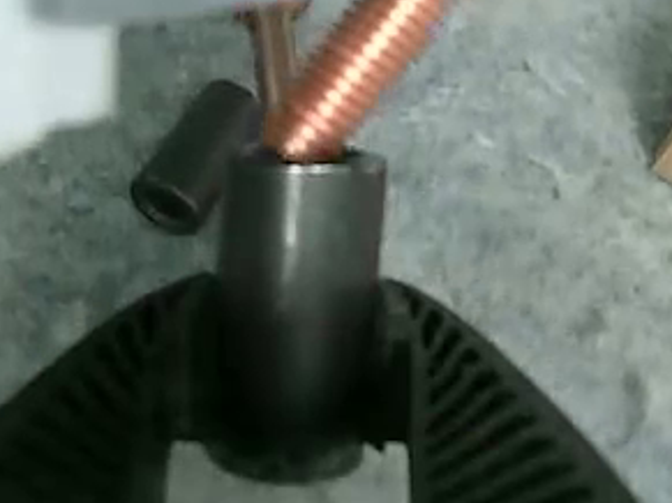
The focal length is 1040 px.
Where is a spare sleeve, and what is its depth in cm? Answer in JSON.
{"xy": [188, 174], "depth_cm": 22.9}
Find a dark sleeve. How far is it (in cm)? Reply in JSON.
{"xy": [303, 229], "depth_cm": 11.6}
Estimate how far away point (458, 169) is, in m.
0.26
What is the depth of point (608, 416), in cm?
22.5
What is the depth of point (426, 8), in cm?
12.0
